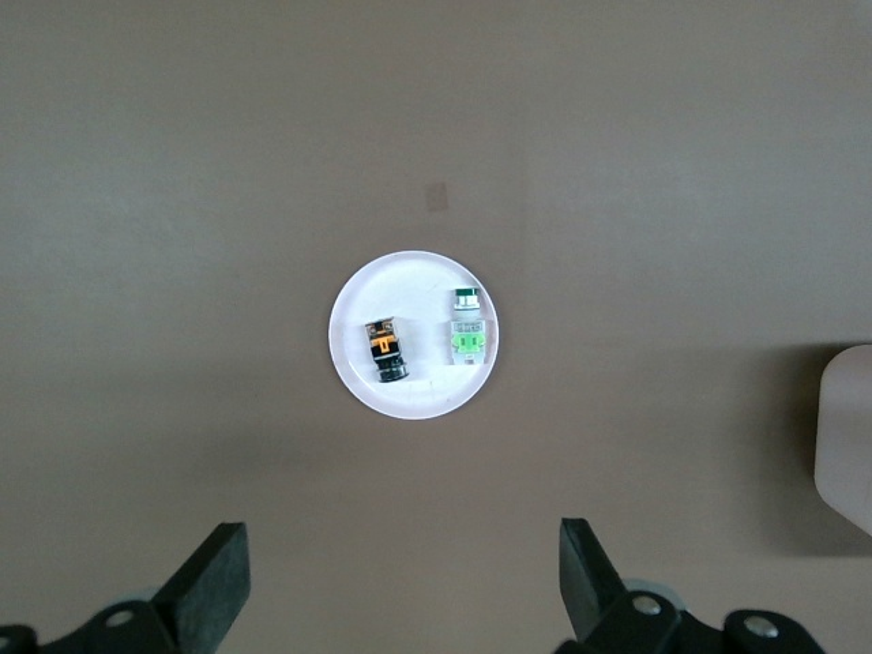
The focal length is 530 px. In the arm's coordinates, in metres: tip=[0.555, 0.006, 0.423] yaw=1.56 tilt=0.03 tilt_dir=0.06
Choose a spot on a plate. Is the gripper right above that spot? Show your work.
Plate: at (409, 289)
Where the gripper would land: (430, 342)
Gap right in the image ≈ -0.023 m
Gap up in the image ≈ 0.059 m
Image right, in the arm's axes = (cos(yaw), sin(yaw)) = (cos(1.56), sin(1.56)) = (0.011, 1.000)
Image up, in the arm's axes = (-sin(yaw), cos(yaw)) = (-1.000, 0.011)
Move = gap right * image right + gap up * image up = -0.023 * (0.011, 1.000) + 0.059 * (-1.000, 0.011) = (-0.059, -0.022) m
Goal = tip + move = (0.555, 0.006) + (-0.059, -0.022) = (0.496, -0.016) m
Length of the move = sqrt((-0.059)^2 + (-0.022)^2) = 0.063 m
Lined up (within 0.02 m)? 0.063 >= 0.02, so no
